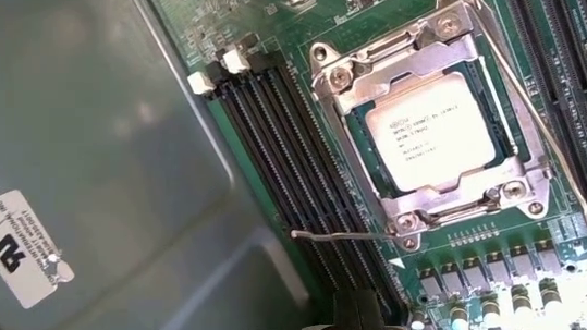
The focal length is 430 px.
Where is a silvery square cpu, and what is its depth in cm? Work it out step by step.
Position in the image: (428, 139)
Edge pixels: (379, 155), (478, 107)
Span in pixels = sqrt((478 - 379)^2 + (155 - 107)^2) = 110 px
True span ≈ 4.2 cm
Distance from the camera = focal length * true span / span in pixels = 430 * 4.2 / 110 = 16.4 cm
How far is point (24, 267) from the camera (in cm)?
11.5
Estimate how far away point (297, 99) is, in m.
0.184
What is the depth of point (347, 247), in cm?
20.7
